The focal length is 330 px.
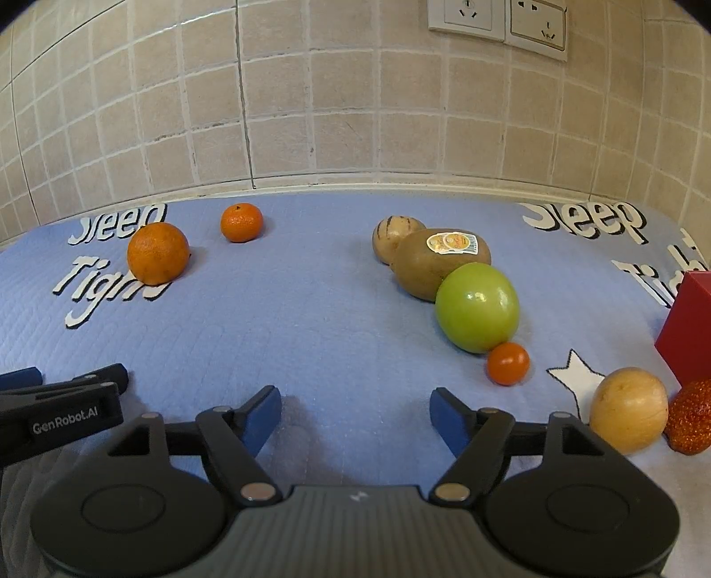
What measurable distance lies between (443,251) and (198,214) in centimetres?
27.4

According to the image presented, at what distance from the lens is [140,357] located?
179 millimetres

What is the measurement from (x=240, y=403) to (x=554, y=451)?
141 millimetres

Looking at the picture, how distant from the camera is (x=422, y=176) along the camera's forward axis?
1.183 feet

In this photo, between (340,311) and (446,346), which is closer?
(446,346)

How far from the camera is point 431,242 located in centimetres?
20.5

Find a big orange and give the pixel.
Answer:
(158,254)

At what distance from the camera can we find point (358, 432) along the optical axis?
5.72 inches

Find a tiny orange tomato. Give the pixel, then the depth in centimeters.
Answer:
(508, 363), 15.9 centimeters

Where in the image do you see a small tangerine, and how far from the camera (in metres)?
(242, 222), 0.286 metres

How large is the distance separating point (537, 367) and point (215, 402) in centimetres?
17.8

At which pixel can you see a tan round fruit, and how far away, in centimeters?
[629, 409], 10.9 centimeters

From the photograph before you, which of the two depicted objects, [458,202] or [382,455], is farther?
[458,202]

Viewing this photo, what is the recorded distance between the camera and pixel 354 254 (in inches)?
10.62

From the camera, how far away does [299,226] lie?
310mm

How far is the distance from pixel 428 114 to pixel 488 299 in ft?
0.851

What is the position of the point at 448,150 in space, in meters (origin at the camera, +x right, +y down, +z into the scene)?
(0.103, -0.187, 0.340)

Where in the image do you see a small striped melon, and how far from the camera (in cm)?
[393,234], 24.4 cm

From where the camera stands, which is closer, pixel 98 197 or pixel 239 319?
pixel 239 319

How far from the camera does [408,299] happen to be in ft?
0.730

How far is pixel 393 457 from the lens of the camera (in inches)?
5.31

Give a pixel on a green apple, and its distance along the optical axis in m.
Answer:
(478, 307), 0.167 m

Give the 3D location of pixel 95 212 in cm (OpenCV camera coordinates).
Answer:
(-39.4, -15.2, 36.6)
